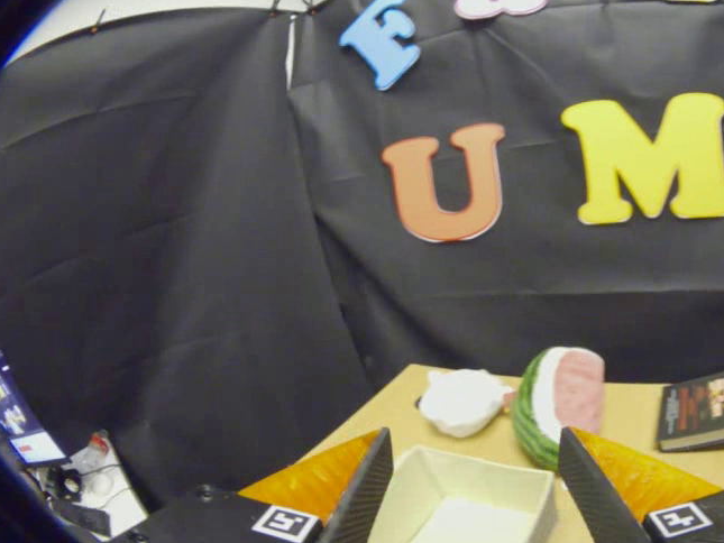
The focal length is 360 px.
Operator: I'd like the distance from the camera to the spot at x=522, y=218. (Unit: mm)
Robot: The spot at x=522, y=218 has a depth from the camera of 742 mm.
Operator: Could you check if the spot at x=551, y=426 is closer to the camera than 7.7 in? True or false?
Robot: false
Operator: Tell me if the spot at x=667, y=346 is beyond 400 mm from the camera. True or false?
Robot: true
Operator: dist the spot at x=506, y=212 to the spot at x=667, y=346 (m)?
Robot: The spot at x=506, y=212 and the spot at x=667, y=346 are 0.53 m apart.
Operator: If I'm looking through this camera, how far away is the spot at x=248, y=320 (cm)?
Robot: From the lens, the spot at x=248, y=320 is about 102 cm away.
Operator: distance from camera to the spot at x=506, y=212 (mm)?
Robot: Looking through the camera, the spot at x=506, y=212 is about 764 mm away.
